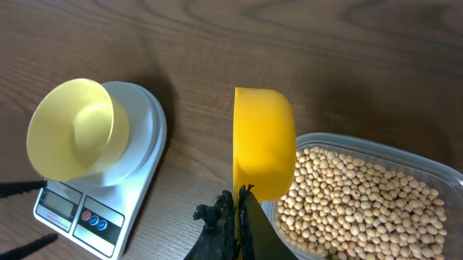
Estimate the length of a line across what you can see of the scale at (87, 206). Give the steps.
Real span ≈ 21.5 cm
Edges: (71, 239), (154, 97)
Apparent span = √((154 - 71)² + (239 - 97)²) = 164 px
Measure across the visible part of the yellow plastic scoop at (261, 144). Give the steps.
Real span ≈ 3.1 cm
Edges: (233, 144), (295, 146)
Apparent span = √((295 - 233)² + (146 - 144)²) = 62 px
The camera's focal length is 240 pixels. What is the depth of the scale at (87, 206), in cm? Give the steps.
Depth = focal length · real span / apparent span = 240 · 21.5 / 164 = 31.5 cm
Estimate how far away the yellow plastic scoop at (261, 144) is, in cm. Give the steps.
Depth = focal length · real span / apparent span = 240 · 3.1 / 62 = 12.0 cm
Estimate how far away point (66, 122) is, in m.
0.306
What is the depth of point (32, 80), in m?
0.412
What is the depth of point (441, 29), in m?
0.275
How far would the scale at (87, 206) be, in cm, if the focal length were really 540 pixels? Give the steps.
Depth = focal length · real span / apparent span = 540 · 21.5 / 164 = 70.8 cm
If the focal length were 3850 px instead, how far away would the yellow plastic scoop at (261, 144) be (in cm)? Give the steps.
Depth = focal length · real span / apparent span = 3850 · 3.1 / 62 = 192.5 cm
